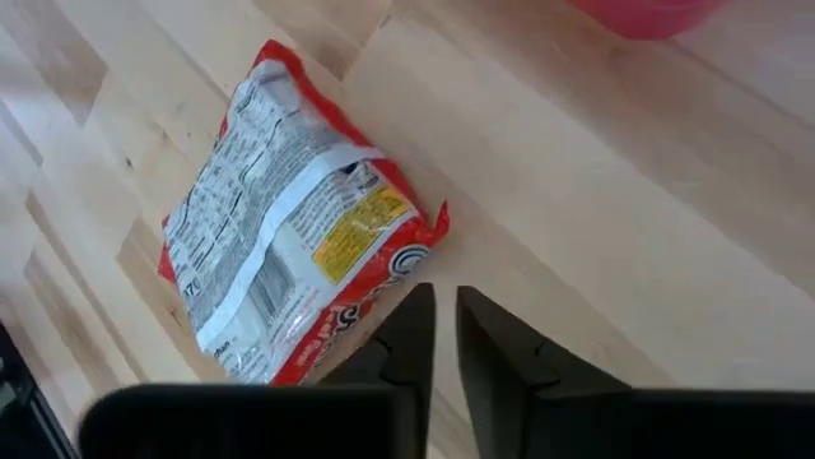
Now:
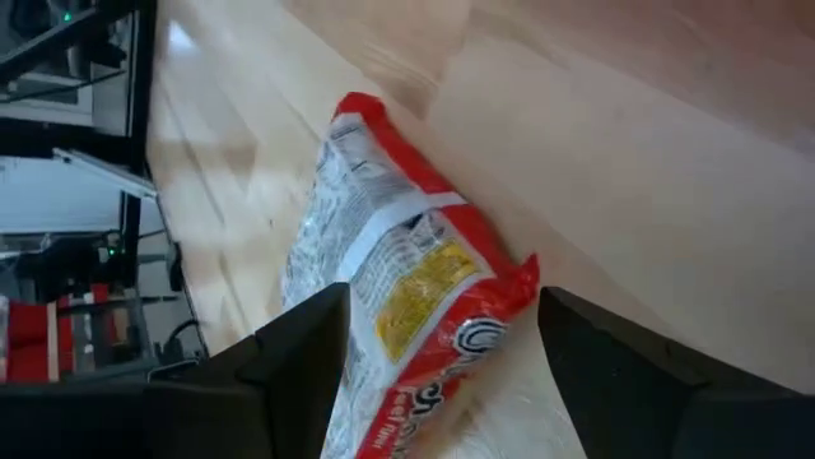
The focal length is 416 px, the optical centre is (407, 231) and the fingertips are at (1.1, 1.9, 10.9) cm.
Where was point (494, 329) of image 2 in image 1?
[420, 254]
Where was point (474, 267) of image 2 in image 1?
[407, 206]
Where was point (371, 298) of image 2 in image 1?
[310, 232]
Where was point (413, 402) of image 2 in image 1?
[337, 321]
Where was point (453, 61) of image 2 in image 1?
[377, 33]
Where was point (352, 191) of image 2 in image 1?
[288, 135]
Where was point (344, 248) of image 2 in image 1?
[280, 187]
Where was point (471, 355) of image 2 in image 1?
[397, 276]
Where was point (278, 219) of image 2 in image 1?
[140, 159]
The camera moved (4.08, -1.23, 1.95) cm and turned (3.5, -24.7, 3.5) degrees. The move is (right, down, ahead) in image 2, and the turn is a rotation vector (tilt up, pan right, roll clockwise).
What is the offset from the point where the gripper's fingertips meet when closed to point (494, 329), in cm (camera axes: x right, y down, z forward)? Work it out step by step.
Same point in image 1: (420, 254)
Lens distortion: small
Without the rotation = (420, 254) rotated by (-3.5, 24.7, -3.5) degrees = (617, 277)
Parallax in x = 617 - 494 = 123 px
Pixels from centre = 617 - 407 = 210 px
Depth = (focal length * move right - pixels from centre * move ahead) / parallax = (416 * 4.08 - 210 * 1.95) / 123 = (1697.28 - 409.5) / 123 = 1287.78 / 123 = 10.5 cm
Right of the camera = (x - centre x) * depth / focal length = (494 - 407) * 10.5 / 416 = 2.2 cm
Down from the camera = (y - centre y) * depth / focal length = (329 - 231) * 10.5 / 416 = 2.5 cm
Offset = (right, down, depth) - fingertips = (2.2, 2.5, 10.5) - (1.1, 1.9, 10.9) = (1.1, 0.6, -0.4) cm
Would closing now pinch that exact spot? yes
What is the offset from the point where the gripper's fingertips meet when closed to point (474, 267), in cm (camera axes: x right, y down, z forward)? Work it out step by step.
Same point in image 1: (407, 206)
Lens distortion: small
Without the rotation = (407, 206) rotated by (-3.5, 24.7, -3.5) degrees = (597, 225)
Parallax in x = 597 - 474 = 123 px
Pixels from centre = 597 - 407 = 190 px
Depth = (focal length * move right - pixels from centre * move ahead) / parallax = (416 * 4.08 - 190 * 1.95) / 123 = (1697.28 - 370.5) / 123 = 1326.78 / 123 = 10.8 cm
Right of the camera = (x - centre x) * depth / focal length = (474 - 407) * 10.8 / 416 = 1.7 cm
Down from the camera = (y - centre y) * depth / focal length = (267 - 231) * 10.8 / 416 = 0.9 cm
Offset = (right, down, depth) - fingertips = (1.7, 0.9, 10.8) - (1.1, 1.9, 10.9) = (0.6, -1.0, -0.1) cm
Would closing now pinch that exact spot? yes
